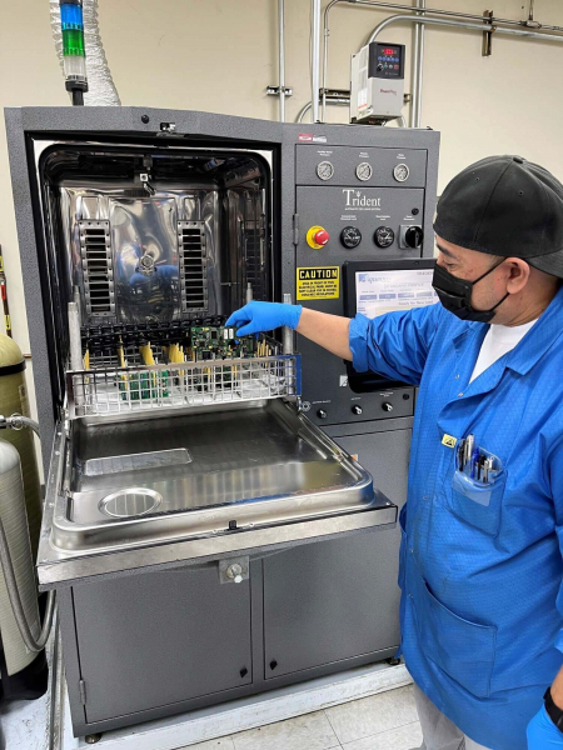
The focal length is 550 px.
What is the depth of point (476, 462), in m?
1.033
